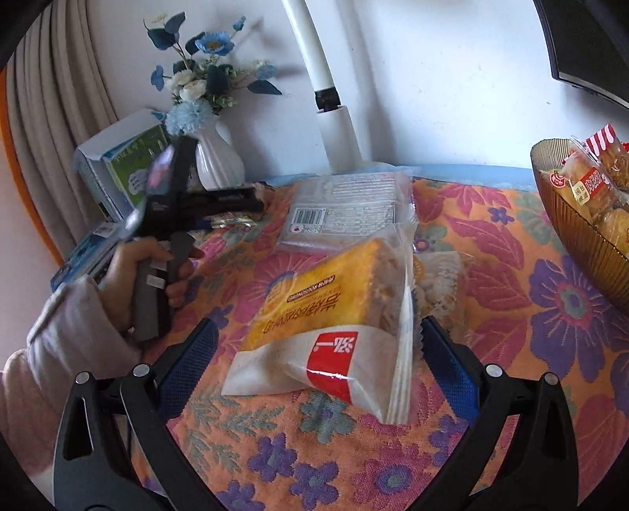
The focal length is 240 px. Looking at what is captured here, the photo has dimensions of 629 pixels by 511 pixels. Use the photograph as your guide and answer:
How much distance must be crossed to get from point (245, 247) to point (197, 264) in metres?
0.070

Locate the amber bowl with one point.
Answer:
[566, 208]

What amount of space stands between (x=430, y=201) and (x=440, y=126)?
163mm

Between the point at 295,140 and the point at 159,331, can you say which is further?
the point at 295,140

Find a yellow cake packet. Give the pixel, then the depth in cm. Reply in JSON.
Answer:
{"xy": [326, 318], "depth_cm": 11.1}

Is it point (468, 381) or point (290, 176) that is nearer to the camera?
point (468, 381)

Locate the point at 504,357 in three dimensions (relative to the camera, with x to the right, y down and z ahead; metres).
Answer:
(0.116, 0.065, 0.105)

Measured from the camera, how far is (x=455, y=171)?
0.299m

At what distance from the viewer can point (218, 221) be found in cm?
32.5

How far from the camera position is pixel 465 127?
279 millimetres

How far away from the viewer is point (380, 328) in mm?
95

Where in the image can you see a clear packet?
[346, 212]

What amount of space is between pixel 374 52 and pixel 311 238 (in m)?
0.295

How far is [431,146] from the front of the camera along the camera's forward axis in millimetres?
325

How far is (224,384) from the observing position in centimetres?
13.9

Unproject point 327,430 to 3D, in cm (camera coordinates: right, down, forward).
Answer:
(0.6, 9.9, 10.9)

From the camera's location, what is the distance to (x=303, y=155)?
0.427 meters

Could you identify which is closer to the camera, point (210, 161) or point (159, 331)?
point (159, 331)

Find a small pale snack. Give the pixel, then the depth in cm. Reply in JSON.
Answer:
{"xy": [436, 283], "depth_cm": 12.2}

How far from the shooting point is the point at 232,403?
0.134m

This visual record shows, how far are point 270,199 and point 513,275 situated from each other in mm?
304
